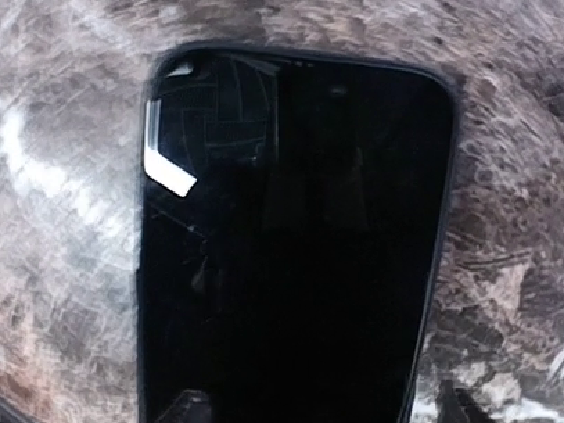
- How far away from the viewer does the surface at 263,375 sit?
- Approximately 13.3 cm
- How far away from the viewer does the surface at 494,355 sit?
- Approximately 13.0 cm
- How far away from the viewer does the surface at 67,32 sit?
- Approximately 12.3 cm
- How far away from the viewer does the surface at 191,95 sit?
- Approximately 12.3 cm
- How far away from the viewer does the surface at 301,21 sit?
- Approximately 12.0 cm
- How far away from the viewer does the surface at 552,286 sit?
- Approximately 12.7 cm
